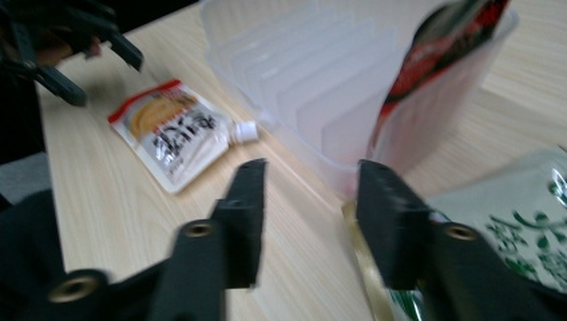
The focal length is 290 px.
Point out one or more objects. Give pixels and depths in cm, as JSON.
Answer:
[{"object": "green pouch", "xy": [528, 234], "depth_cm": 17.2}]

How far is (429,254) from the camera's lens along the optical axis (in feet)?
0.23

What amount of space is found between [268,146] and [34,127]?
1154 mm

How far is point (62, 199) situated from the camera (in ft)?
0.87

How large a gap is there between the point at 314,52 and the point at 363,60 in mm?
46

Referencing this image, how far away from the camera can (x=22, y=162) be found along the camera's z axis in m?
1.27

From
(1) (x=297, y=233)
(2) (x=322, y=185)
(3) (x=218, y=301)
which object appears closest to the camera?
(3) (x=218, y=301)

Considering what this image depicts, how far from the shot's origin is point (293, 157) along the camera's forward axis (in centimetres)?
25.1

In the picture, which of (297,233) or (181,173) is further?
(181,173)

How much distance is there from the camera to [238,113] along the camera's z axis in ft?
1.00

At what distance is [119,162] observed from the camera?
0.28 meters

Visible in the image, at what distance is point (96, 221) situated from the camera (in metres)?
0.24

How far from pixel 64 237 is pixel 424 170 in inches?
11.53

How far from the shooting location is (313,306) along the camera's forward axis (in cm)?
17.3

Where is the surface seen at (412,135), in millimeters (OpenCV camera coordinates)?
(81, -15, 182)

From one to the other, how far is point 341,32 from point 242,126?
12.9 cm

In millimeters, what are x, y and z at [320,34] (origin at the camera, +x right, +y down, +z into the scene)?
(36, -122, 280)

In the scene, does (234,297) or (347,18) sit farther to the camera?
(347,18)
